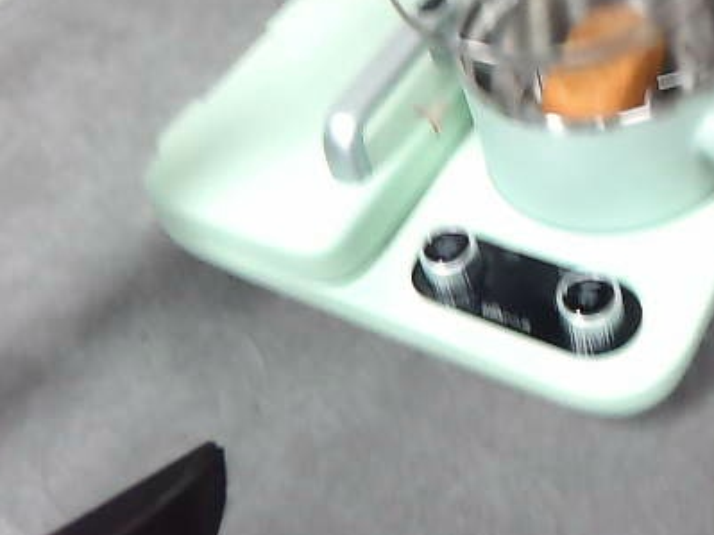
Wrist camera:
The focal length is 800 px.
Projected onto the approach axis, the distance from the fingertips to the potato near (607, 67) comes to 31.9 centimeters.
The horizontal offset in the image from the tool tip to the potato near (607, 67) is 7.0 centimeters right.
